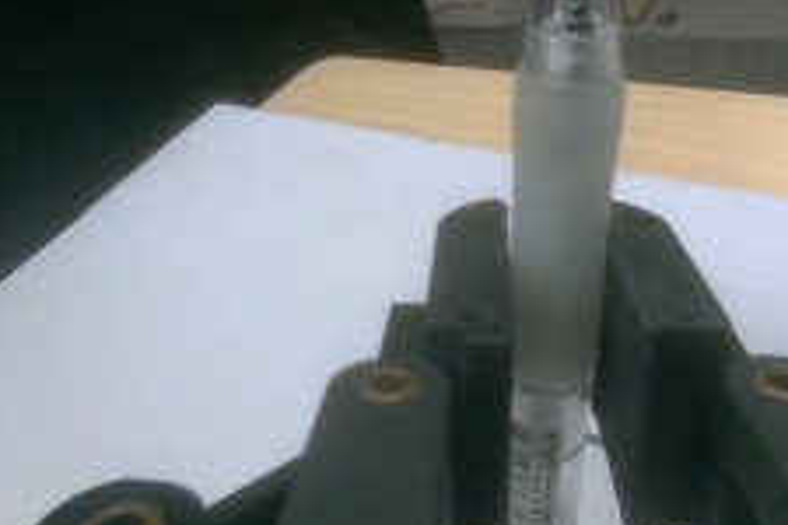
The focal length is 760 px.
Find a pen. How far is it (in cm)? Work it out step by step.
Pixel: (569, 78)
Endpoints: (513, 259), (604, 261)
Span in pixels = √((604 − 513)² + (261 − 259)²) = 91 px
Real span ≈ 1.0 cm
Distance from the camera = focal length × real span ÷ span in pixels = 760 × 1.0 ÷ 91 = 8.4 cm
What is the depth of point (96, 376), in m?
0.352
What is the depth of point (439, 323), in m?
0.076
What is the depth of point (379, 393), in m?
0.069
